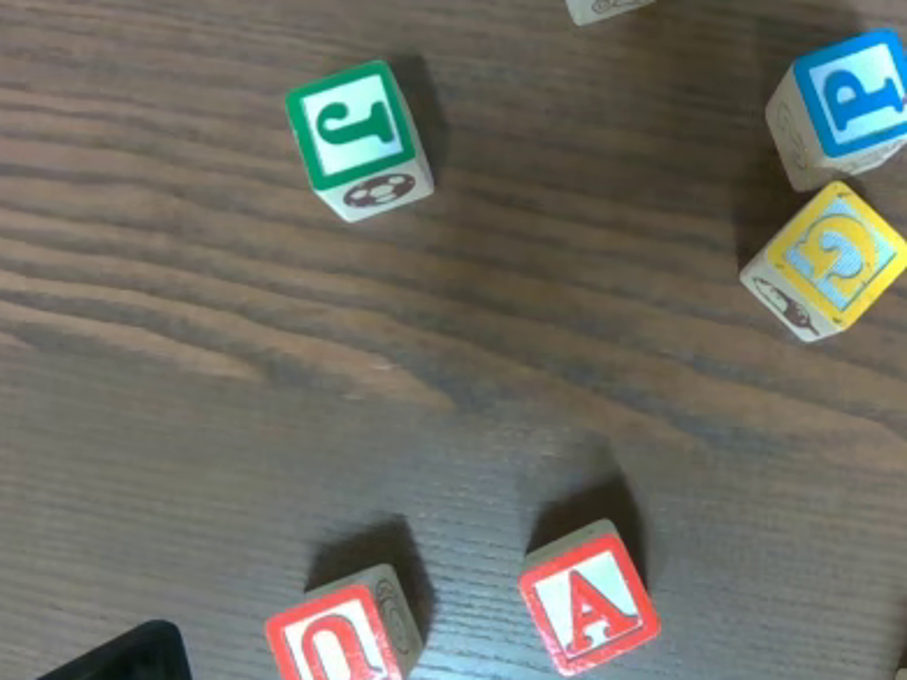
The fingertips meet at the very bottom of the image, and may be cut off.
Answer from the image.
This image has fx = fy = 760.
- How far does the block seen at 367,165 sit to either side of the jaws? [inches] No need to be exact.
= 2 left
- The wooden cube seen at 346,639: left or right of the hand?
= left
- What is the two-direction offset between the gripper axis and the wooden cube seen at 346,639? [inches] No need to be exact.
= 2 left; 3 down
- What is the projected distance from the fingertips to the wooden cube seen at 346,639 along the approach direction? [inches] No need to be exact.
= 3
